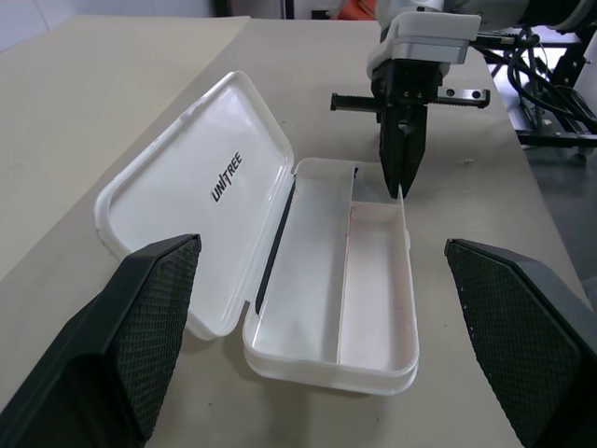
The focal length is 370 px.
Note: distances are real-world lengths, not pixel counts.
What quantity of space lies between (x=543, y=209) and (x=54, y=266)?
359mm

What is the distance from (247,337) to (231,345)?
0.84 inches

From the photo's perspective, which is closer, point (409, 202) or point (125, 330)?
point (125, 330)

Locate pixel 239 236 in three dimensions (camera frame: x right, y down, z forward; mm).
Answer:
(-35, 7, 223)

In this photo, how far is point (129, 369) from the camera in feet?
0.204

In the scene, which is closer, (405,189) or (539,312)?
(539,312)

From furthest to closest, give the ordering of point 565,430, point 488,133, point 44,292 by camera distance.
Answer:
point 488,133, point 44,292, point 565,430

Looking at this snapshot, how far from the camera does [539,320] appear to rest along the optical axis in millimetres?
64

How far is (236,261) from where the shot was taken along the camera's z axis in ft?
0.706

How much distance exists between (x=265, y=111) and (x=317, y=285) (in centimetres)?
13.9

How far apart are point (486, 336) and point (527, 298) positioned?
17 mm

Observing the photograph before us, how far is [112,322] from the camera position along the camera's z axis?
6.0 cm

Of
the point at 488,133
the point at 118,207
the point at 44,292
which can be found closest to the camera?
the point at 118,207

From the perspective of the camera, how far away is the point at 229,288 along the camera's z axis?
20.3 centimetres

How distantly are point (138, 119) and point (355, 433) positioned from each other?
0.371 metres

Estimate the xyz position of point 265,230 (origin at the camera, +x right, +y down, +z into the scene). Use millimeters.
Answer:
(-22, 3, 249)

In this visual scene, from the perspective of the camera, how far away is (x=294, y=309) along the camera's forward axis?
0.721ft

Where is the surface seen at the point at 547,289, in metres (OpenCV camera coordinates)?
(0.046, 0.012, 0.067)

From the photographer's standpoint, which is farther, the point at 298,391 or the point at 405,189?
the point at 405,189

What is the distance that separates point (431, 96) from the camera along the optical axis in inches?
9.85

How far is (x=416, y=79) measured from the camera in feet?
0.809

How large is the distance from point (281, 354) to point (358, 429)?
0.053m

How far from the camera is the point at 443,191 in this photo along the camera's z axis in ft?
0.956
